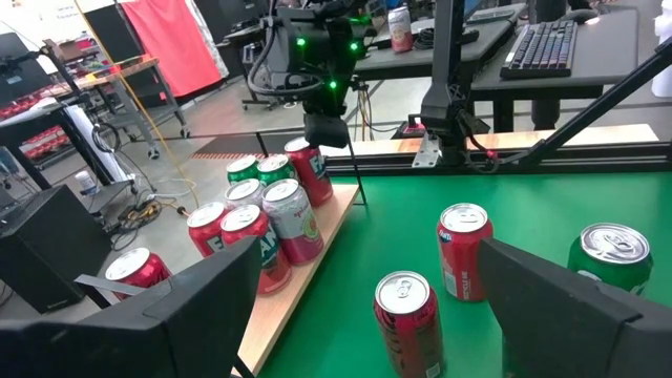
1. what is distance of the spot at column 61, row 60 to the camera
108.6 in
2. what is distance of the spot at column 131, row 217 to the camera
110.0 in
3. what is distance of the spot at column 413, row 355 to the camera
13.6 in
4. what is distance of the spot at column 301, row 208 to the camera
18.9 in
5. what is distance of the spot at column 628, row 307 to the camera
2.5 in
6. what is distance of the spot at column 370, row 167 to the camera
31.5 in
